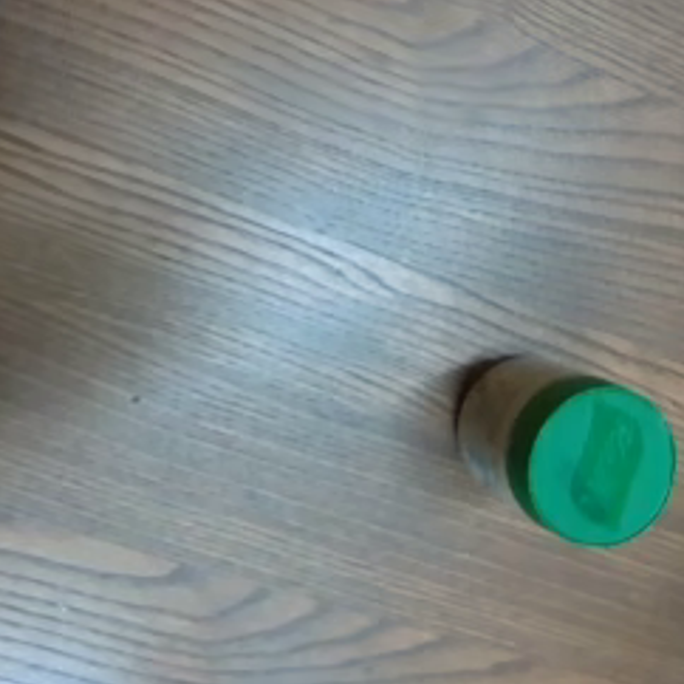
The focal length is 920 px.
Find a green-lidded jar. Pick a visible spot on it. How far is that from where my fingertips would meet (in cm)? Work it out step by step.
Where the fingertips would meet: at (329, 598), depth ~ 9.5 cm
Green-lidded jar: at (569, 450), depth ~ 36.1 cm
Forward = object depth - fingertip depth = 36.1 - 9.5 = 26.6 cm
Right of the fingertips ~ 9.2 cm
Down from the fingertips ~ 3.6 cm
Distance = sqrt(forward**2 + right**2 + down**2) = sqrt(26.6**2 + 9.2**2 + 3.6**2) = 28.4 cm
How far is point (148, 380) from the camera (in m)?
0.409
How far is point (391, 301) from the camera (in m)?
0.431
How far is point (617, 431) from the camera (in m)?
0.365
